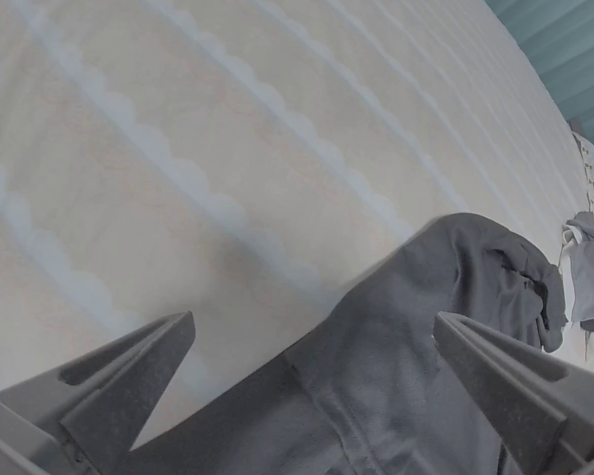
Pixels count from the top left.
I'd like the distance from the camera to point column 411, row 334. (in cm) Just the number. 17.5
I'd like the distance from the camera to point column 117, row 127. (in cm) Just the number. 11.9
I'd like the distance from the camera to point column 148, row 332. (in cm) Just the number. 8.2
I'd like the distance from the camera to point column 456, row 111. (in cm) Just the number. 26.0
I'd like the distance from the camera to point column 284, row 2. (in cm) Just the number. 17.5
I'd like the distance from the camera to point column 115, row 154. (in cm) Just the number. 11.9
